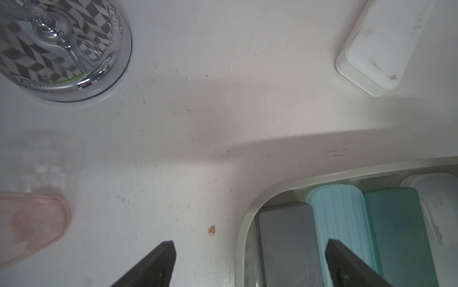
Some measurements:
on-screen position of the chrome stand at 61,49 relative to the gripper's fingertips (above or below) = above
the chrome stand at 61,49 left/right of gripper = left
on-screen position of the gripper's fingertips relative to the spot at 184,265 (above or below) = above
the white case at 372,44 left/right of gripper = right
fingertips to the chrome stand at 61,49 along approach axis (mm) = 165
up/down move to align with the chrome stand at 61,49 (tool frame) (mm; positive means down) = -101
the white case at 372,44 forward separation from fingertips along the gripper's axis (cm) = 21
